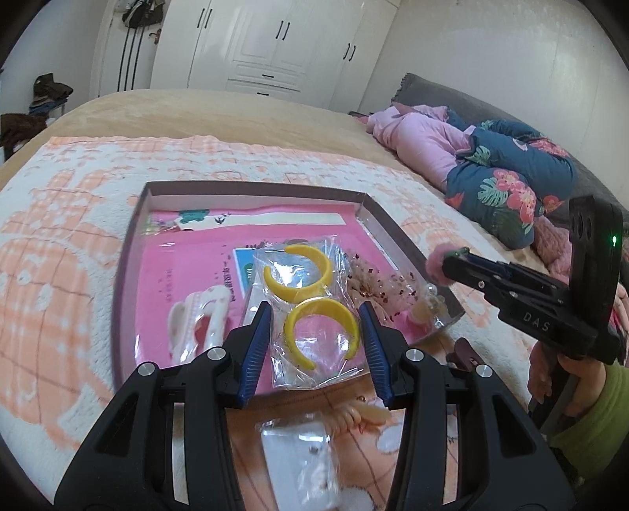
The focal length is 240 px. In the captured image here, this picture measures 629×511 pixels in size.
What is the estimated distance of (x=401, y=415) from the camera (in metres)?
0.152

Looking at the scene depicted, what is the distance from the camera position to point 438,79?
61.40 inches

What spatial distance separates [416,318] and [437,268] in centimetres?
5.9

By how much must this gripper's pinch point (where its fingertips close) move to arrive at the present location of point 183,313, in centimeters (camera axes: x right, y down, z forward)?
(-8.3, 0.6, 0.5)

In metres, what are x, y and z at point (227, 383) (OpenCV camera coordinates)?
(-0.028, 0.042, 0.065)

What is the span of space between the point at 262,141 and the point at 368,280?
44.7 centimetres

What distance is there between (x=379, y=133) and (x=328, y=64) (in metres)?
1.775

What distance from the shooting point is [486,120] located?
1135 mm

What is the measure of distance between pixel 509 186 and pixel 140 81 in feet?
10.720

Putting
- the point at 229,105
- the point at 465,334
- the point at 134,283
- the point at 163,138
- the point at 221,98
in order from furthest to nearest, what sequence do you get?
the point at 221,98 > the point at 229,105 > the point at 163,138 > the point at 465,334 > the point at 134,283

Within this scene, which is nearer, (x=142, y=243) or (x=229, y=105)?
(x=142, y=243)

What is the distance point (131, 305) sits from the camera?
5.55 inches

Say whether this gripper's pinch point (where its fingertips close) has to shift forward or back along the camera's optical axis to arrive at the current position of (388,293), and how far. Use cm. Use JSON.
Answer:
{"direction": "forward", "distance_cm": 7.8}

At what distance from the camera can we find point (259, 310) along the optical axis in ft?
0.350

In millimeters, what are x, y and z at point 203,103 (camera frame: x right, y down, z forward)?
(-451, -597, 775)

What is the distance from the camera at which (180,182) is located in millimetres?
231

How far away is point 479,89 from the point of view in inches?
49.42

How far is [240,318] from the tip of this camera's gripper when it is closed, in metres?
0.078

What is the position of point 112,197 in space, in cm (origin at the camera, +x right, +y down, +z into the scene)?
(-25.5, -6.7, 22.1)

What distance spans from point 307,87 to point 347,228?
254.3cm

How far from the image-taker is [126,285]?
0.450ft

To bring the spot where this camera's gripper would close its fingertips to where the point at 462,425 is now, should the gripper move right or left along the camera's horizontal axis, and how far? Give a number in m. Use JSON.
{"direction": "right", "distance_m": 0.049}

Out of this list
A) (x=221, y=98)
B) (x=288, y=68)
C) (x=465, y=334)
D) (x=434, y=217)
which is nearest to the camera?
(x=465, y=334)

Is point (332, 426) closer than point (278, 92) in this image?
Yes

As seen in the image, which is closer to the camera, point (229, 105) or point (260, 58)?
point (229, 105)

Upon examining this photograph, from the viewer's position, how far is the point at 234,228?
0.842 feet

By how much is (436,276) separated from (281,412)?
0.165m
